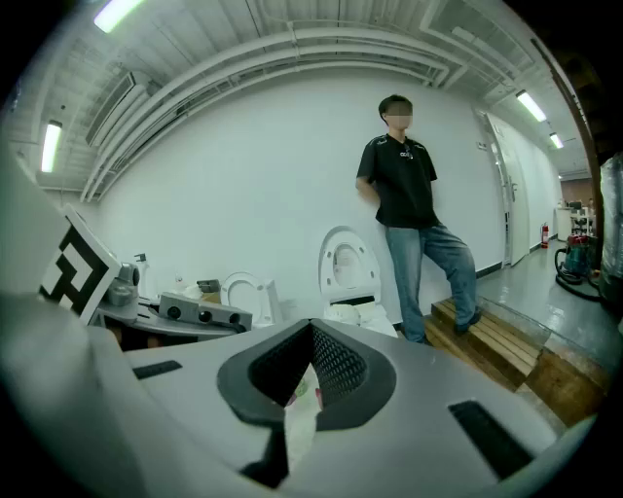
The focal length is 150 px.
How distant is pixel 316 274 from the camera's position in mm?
1149

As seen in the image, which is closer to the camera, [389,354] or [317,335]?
[389,354]

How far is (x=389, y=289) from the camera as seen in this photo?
111.9cm

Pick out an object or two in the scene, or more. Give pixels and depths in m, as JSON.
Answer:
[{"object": "toilet", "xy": [348, 283], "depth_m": 0.991}]

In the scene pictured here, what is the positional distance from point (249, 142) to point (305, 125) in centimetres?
49.5

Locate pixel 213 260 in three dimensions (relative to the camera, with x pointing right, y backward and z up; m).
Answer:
(-0.861, -1.158, -0.108)

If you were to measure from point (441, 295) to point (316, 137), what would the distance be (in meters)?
1.818

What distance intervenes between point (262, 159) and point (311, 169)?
418 mm

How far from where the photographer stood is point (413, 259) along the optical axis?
775 millimetres

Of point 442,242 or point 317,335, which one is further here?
point 442,242

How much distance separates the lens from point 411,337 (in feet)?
2.672

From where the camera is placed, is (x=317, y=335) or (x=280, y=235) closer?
(x=317, y=335)

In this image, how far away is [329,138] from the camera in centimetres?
103.5

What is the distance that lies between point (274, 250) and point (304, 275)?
308mm

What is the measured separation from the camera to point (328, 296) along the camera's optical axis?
35.55 inches

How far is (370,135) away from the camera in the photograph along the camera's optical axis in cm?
101.4

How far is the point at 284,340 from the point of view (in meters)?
0.076

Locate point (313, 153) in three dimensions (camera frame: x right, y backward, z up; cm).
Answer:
(2.2, -105.5, 76.0)
